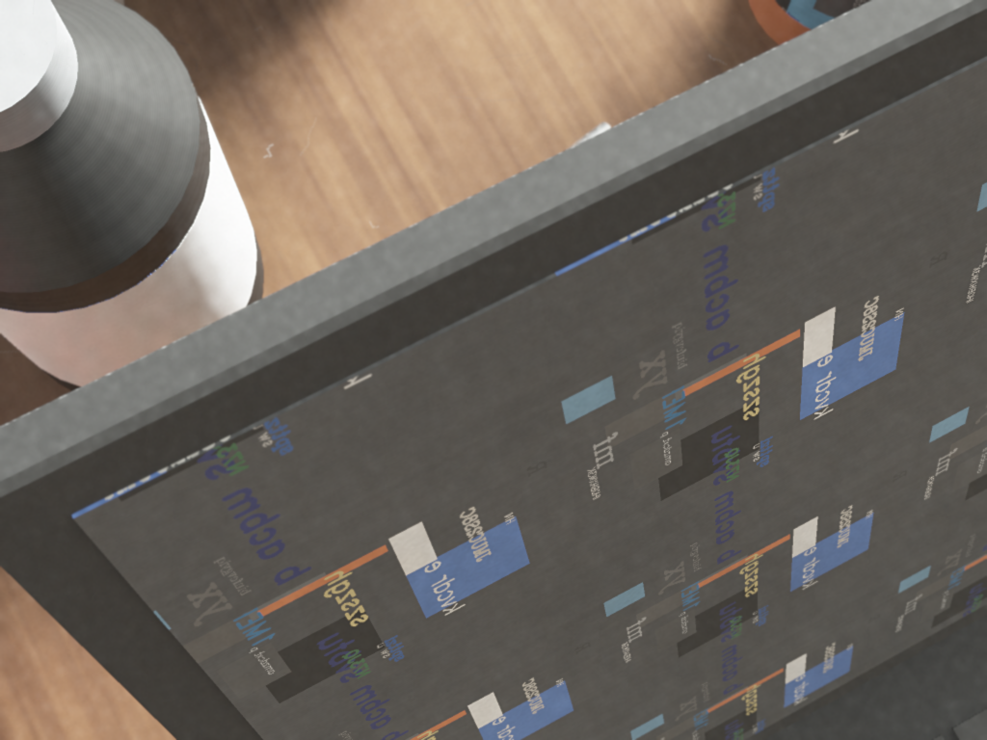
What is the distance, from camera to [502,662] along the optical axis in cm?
22.5

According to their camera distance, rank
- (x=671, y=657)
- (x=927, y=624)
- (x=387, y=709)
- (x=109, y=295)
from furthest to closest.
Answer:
(x=927, y=624) > (x=109, y=295) > (x=671, y=657) > (x=387, y=709)

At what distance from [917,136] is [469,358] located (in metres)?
0.058

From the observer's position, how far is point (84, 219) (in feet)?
0.857

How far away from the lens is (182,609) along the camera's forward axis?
0.171 metres

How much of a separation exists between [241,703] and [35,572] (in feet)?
0.165

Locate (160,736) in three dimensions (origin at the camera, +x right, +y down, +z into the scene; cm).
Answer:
(-7.6, 8.4, 33.3)

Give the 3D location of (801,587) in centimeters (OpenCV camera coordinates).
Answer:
(5.5, 3.9, 26.1)

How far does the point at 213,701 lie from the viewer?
19.3 centimetres

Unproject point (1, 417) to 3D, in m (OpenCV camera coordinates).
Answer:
(-0.119, 0.012, 0.352)

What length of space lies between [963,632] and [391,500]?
0.200 meters

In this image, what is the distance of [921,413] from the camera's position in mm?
229

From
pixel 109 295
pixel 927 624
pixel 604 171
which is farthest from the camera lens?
pixel 927 624

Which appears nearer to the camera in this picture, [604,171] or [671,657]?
[604,171]

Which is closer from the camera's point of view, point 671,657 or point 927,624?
point 671,657

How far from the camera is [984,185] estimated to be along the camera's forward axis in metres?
0.184

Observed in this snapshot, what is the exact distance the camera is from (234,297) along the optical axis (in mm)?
332

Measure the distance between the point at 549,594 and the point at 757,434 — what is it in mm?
38

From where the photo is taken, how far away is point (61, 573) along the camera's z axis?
15.6 centimetres

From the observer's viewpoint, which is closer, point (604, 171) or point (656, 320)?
point (604, 171)

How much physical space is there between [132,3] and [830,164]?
264 millimetres

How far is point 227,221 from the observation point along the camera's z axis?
30.9 cm

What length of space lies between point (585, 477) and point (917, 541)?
0.343ft
